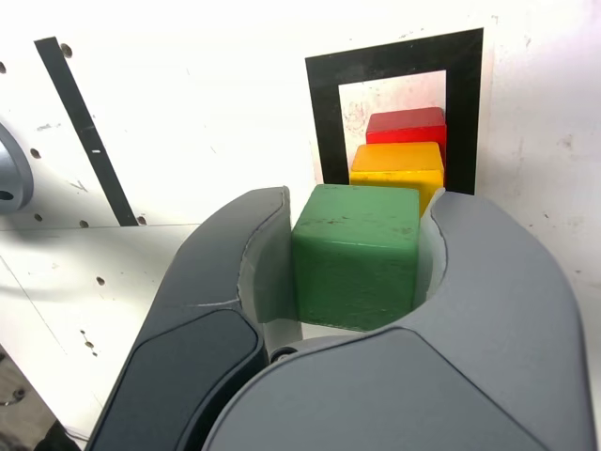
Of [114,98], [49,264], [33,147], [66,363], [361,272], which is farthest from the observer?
[66,363]

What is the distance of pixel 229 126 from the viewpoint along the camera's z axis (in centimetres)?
25.3

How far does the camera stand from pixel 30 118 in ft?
0.949

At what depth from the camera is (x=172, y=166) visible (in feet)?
0.919

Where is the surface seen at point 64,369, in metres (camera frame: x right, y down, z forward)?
(-0.307, 0.189, 0.478)

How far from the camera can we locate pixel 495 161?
0.223 m

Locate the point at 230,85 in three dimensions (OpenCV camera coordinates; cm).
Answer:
(-4.4, -9.2, 23.8)

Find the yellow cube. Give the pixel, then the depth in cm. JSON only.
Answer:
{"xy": [395, 168], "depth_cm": 16.2}

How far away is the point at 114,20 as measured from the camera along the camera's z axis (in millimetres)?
235

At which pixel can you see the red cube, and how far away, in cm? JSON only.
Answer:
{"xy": [407, 126], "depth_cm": 19.2}

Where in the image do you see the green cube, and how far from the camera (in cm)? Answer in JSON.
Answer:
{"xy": [357, 255], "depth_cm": 11.4}

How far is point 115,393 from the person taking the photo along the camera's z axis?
0.062 metres

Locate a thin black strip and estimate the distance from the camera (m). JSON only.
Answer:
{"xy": [83, 127], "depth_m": 0.282}

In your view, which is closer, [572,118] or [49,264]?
[572,118]

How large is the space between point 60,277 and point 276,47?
329mm

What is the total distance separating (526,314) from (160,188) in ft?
0.914

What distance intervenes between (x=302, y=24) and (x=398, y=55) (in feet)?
0.190

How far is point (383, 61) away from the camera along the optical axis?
8.28 inches

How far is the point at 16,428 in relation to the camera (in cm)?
238.5

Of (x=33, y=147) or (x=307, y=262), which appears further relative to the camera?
(x=33, y=147)
